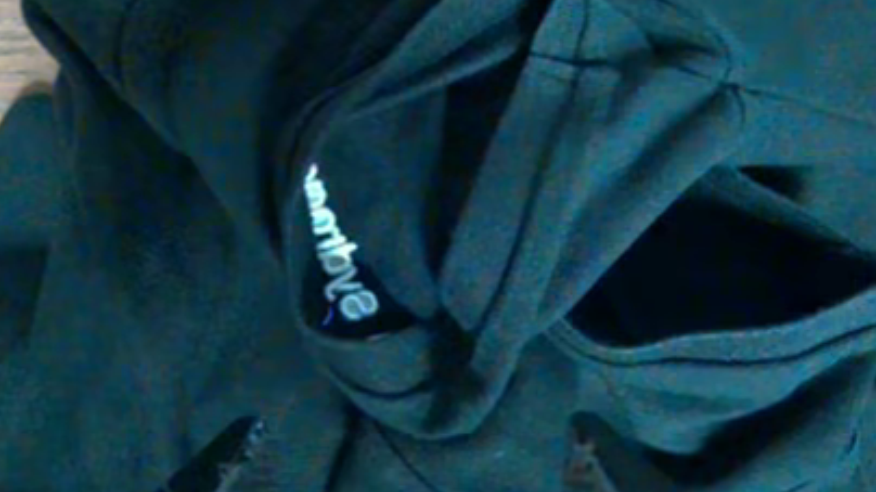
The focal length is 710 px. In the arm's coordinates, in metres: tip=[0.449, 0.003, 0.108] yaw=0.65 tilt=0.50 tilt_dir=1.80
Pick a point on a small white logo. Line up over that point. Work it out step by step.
Small white logo: pixel (348, 289)
Where the gripper would land: (335, 344)
Offset right in the image ≈ 0.003 m
Offset up in the image ≈ 0.013 m
Image right, in the arm's axes = (cos(yaw), sin(yaw)) = (cos(0.65), sin(0.65)) = (0.796, 0.605)
Image up, in the arm's axes = (-sin(yaw), cos(yaw)) = (-0.605, 0.796)
Move = offset right * image right + offset up * image up = 0.003 * (0.796, 0.605) + 0.013 * (-0.605, 0.796) = (-0.005, 0.012) m
Goal = tip + move = (0.449, 0.003) + (-0.005, 0.012) = (0.444, 0.015) m
Distance to move = sqrt((-0.005)^2 + 0.012^2) = 0.013 m
Lined up already (within 0.02 m)? 0.013 < 0.02, so yes
